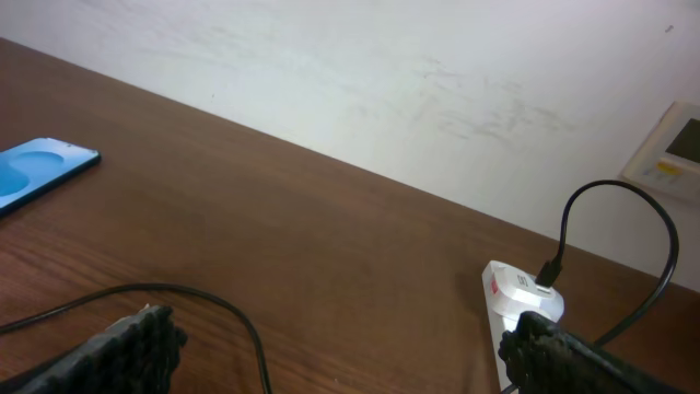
How far must the arm move sideways so the gripper is aligned with the phone near (42, 162)? Roughly is fine.
Left 33 cm
What forward distance along the approach axis separates the fingertips from the phone near (42, 162)? Roughly is fine.
29 cm
